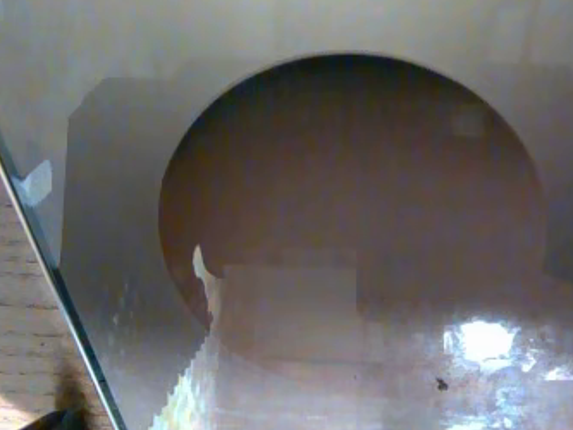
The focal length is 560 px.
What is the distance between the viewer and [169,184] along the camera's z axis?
0.236 feet

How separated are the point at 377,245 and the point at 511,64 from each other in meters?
0.027

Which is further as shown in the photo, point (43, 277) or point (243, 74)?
point (43, 277)

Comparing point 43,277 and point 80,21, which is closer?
point 80,21

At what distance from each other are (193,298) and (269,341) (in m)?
0.012

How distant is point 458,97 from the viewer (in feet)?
0.203

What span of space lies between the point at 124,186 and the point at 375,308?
36mm

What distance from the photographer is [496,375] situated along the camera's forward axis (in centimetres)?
8.0

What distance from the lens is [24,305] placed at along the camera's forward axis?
87 millimetres

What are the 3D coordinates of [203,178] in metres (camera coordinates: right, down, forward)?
(-0.010, -0.004, 0.071)

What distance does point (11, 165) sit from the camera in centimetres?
7.5

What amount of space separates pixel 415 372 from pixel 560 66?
4.7cm

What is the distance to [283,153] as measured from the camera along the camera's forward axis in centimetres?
6.8

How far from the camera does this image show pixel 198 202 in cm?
7.2

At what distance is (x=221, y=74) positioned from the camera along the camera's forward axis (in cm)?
6.4

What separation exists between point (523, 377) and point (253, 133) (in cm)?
5.3

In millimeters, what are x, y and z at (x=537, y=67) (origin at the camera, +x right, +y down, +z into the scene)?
(28, -16, 59)

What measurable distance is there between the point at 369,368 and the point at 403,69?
0.144 feet

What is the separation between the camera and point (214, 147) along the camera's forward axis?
2.70 inches

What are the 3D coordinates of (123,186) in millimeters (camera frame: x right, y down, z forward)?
(-20, -3, 73)
